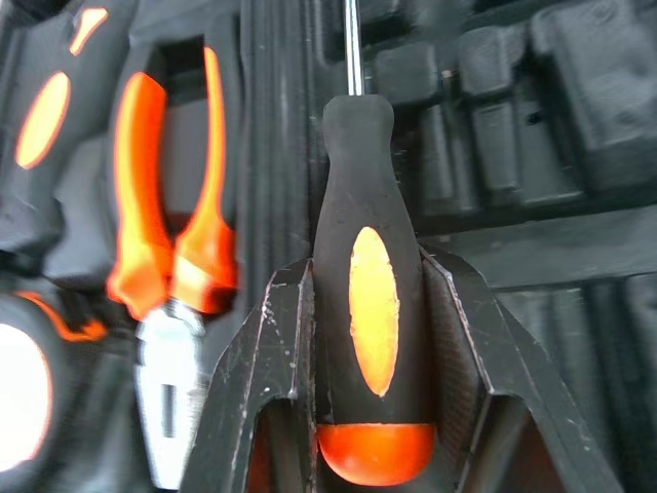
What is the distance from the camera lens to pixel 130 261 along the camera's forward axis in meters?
0.126

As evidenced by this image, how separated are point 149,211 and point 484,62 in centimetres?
10.9

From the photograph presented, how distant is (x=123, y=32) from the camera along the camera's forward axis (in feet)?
0.509

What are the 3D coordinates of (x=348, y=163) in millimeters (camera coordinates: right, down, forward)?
(4, -19, 90)

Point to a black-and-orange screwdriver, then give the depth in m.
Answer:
(370, 204), 0.084 m

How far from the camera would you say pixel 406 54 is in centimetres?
11.2

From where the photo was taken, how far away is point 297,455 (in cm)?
6.0

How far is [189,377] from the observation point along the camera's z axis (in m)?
0.112

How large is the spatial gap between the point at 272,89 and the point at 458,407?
0.099m

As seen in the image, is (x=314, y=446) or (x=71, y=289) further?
(x=71, y=289)

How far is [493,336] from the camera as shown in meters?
0.062

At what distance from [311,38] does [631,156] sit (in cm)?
9.1

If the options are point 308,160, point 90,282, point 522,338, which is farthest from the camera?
point 90,282

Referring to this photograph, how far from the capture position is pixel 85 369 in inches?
4.79

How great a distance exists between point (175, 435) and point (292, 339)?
0.235 feet

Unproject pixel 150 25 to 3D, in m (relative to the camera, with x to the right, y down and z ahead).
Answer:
(-0.068, -0.085, 0.152)

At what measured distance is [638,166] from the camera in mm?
92

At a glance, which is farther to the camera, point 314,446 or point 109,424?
point 109,424
